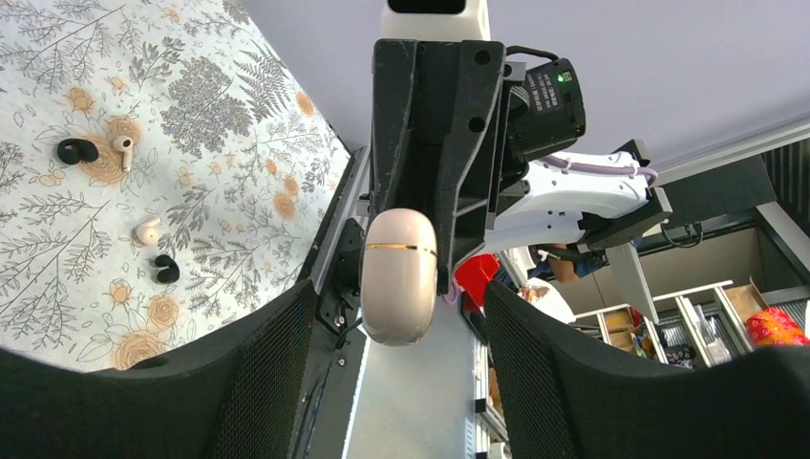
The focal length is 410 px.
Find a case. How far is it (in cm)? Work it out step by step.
Location: (399, 277)
Edge pixels: (396, 345), (401, 209)
Size in pixels = √((401 − 396)² + (345 − 209)²) = 136 px
Actual size ≈ 4.8 cm
Depth = focal length × actual size / size in pixels = 410 × 4.8 / 136 = 14.5 cm
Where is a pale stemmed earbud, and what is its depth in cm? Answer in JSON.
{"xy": [121, 148], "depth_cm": 36.1}
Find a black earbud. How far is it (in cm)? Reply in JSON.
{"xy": [76, 151], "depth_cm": 33.2}
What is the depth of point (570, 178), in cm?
40.1
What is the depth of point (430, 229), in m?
0.148
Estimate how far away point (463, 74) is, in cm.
19.1
